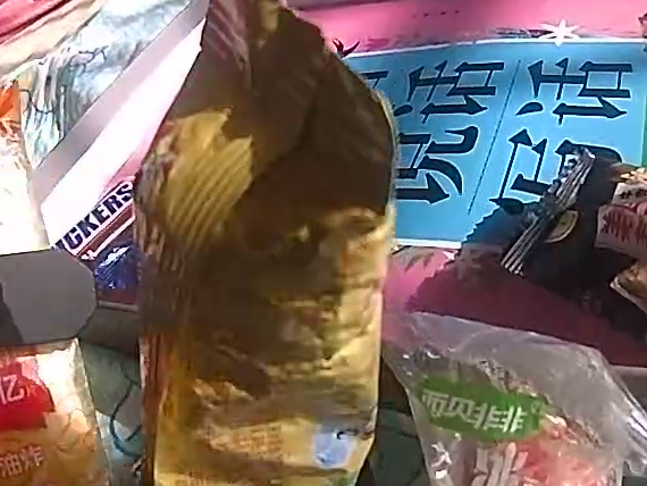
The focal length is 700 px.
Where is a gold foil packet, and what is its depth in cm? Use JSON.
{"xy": [265, 191], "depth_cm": 7.8}
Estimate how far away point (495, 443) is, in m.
0.10
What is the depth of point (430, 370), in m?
0.11
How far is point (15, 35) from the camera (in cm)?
62.5
